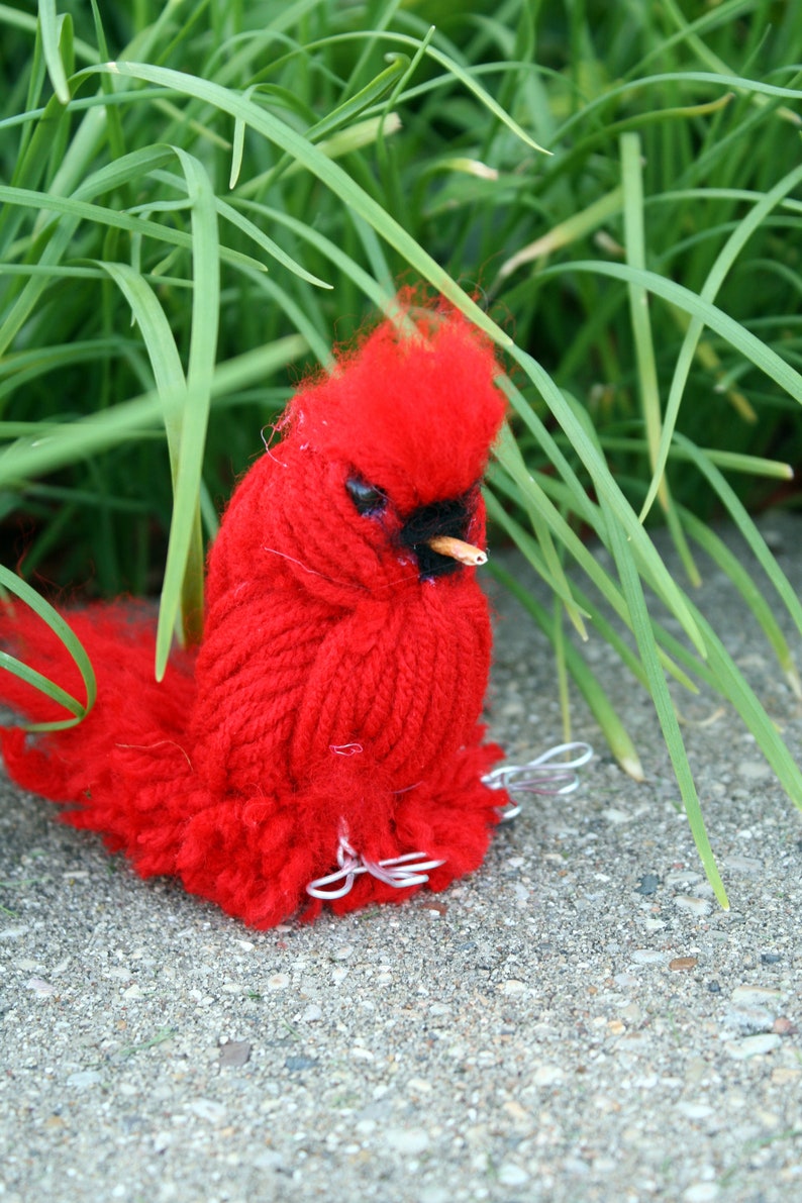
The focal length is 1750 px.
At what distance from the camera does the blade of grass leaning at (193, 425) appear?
28.3 cm
